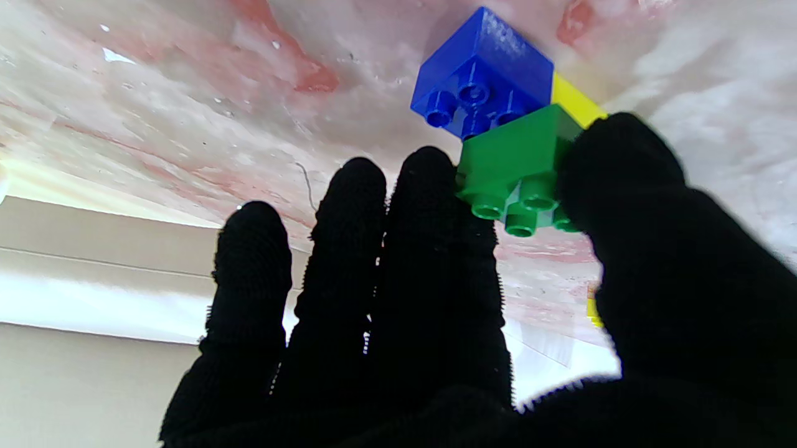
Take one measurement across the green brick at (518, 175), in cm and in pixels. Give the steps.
Physical span: about 3.7 cm
Edges: (515, 235), (522, 117)
Span in the image = sqrt((522 - 515)^2 + (235 - 117)^2) = 118 px
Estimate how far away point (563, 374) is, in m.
0.62
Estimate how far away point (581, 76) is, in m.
0.11
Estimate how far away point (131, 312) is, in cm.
37.6
